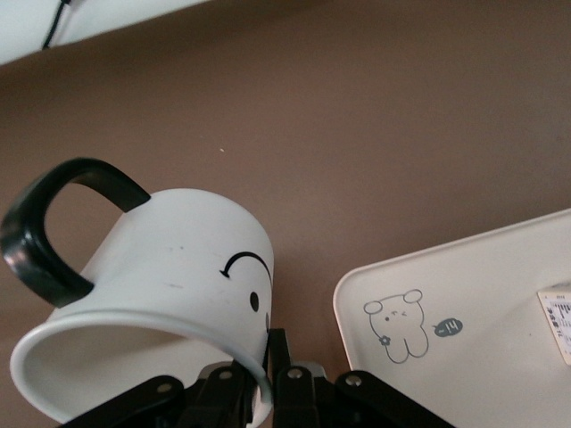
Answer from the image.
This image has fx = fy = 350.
From the look of it, the cup at pixel (x=169, y=285) is 11.9cm from the camera.
Looking at the spot at (x=207, y=318) and the spot at (x=155, y=64), the camera sits closer to the spot at (x=207, y=318).
The spot at (x=235, y=252) sits 14.8cm from the camera.
The distance between the camera and the spot at (x=91, y=139) comes out to 38.9cm.
